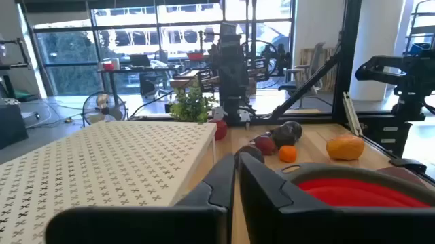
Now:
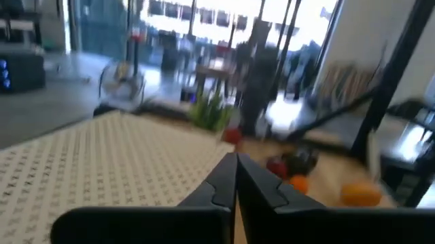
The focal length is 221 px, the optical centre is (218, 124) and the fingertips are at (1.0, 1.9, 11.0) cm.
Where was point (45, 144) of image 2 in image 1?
[40, 153]
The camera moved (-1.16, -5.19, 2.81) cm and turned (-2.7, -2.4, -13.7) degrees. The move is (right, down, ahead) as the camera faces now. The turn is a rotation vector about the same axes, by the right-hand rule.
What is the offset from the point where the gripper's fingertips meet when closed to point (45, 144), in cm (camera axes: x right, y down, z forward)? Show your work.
Same point in image 1: (40, 153)
Lens distortion: small
With the camera's turn undone = (40, 153) rotated by (2.7, 2.4, 13.7) degrees = (54, 101)
Parallax in y = 101 - 144 = -43 px
Pixels from centre = 101 - 124 = -23 px
Depth = (focal length * move down - pixels from centre * move ahead) / parallax = (221 * (-5.19) - (-23) * 2.81) / (-43) = (-1146.99 - (-64.63)) / (-43) = -1082.36 / (-43) = 25.2 cm
Right of the camera ~ -20.0 cm
Down from the camera ~ 2.3 cm
From the fingertips = (right, down, depth) - fingertips = (-20.0, 2.3, 25.2) - (1.0, 1.9, 11.0) = (-21.0, 0.4, 14.2) cm
Would the fingertips close on that exact spot? no
